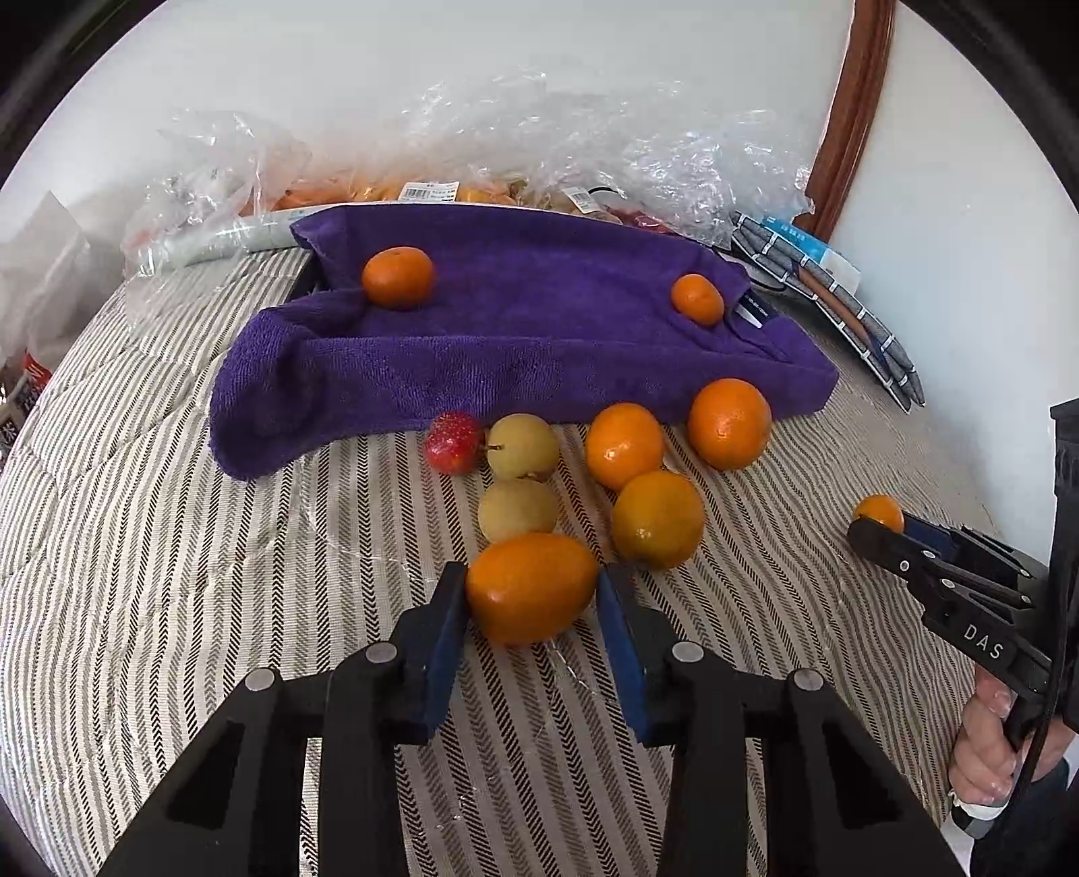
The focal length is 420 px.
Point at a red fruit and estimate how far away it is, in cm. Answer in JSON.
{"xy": [456, 442], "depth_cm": 14.3}
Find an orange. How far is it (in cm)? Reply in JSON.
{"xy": [531, 585], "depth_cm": 10.3}
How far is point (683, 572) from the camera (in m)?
0.14
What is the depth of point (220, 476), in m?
0.13
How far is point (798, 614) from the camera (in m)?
0.14
